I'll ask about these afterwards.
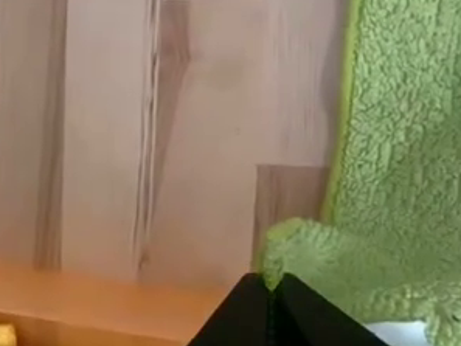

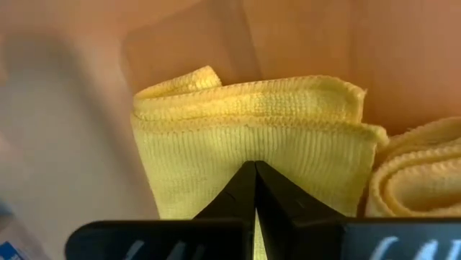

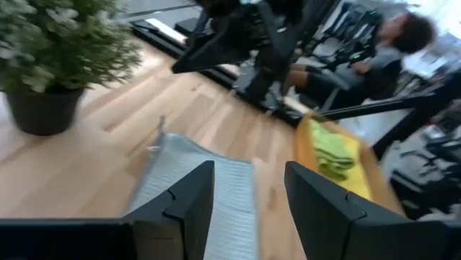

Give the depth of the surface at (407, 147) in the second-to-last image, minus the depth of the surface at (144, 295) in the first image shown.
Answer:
-11.1 centimetres
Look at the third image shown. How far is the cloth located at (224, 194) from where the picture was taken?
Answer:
~35.7 centimetres
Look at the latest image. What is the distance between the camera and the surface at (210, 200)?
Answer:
~9.3 centimetres
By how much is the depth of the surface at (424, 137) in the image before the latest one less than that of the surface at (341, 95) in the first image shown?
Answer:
9.4 centimetres
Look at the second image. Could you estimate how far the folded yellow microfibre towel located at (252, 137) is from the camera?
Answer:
~10.2 centimetres
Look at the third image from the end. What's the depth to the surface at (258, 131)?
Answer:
~19.3 centimetres
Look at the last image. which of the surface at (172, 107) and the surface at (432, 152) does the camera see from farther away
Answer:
The surface at (432, 152)
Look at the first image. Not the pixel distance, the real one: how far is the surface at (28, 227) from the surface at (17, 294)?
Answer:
~3.0 centimetres
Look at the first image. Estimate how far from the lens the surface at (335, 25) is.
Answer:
~18.4 centimetres
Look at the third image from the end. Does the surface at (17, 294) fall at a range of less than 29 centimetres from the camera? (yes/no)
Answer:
Yes
